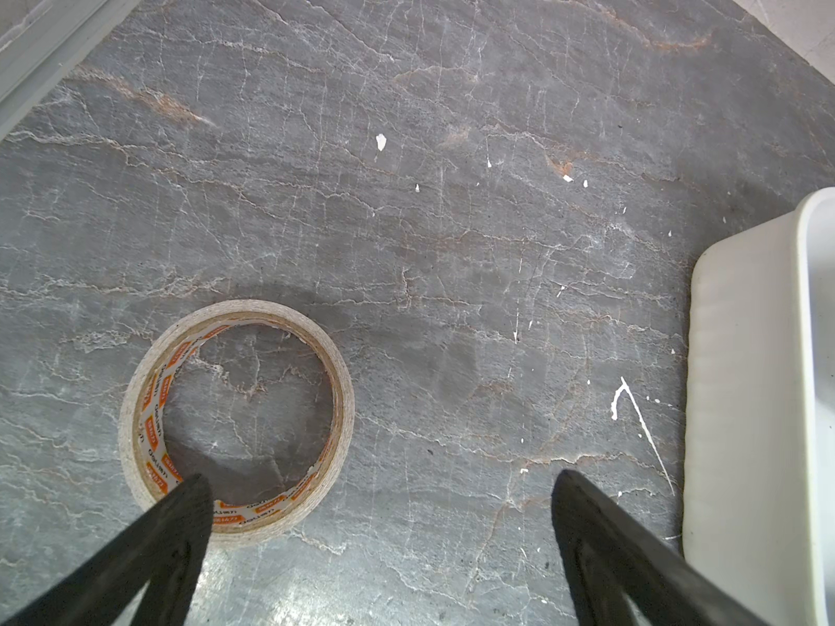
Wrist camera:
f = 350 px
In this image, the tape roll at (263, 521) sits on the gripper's left.
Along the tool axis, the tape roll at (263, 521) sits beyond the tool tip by 2.6 centimetres.
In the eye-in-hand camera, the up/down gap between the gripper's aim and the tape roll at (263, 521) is 4.7 centimetres down.
